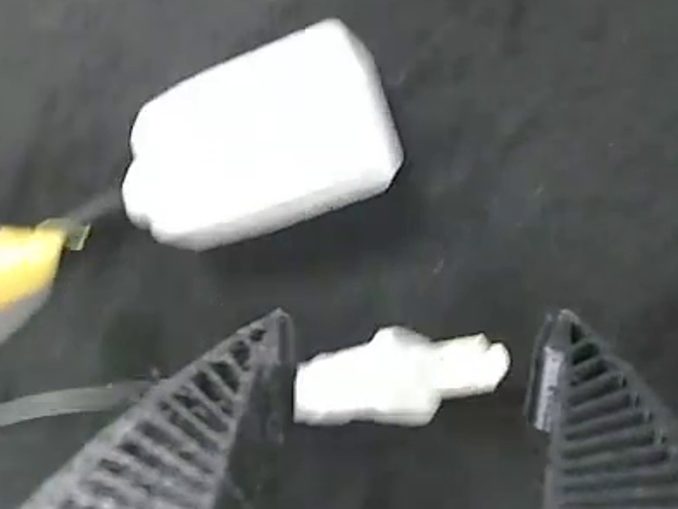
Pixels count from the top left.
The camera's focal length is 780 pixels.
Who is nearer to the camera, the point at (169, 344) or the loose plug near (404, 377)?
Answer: the loose plug near (404, 377)
